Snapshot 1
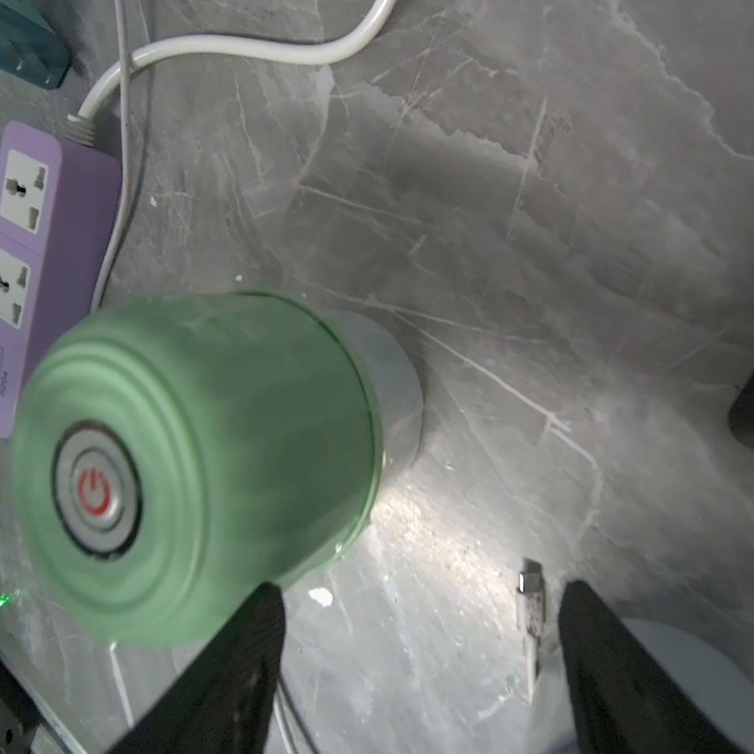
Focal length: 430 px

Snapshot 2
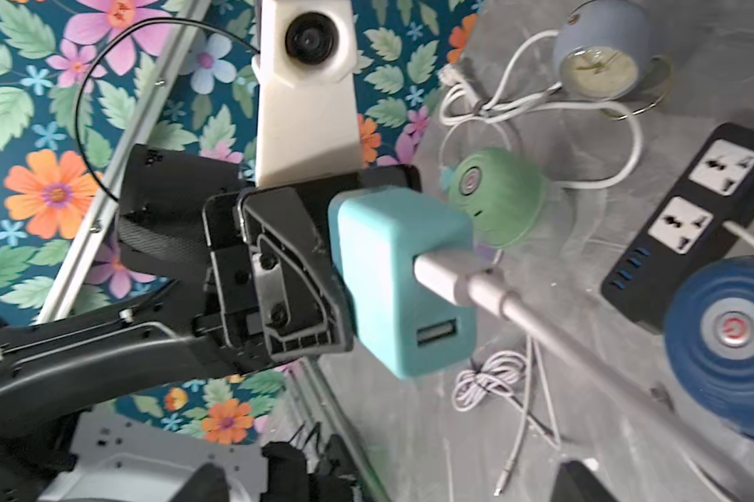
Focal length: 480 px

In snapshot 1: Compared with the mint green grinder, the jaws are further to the right in the image.
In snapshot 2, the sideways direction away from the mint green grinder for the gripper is left.
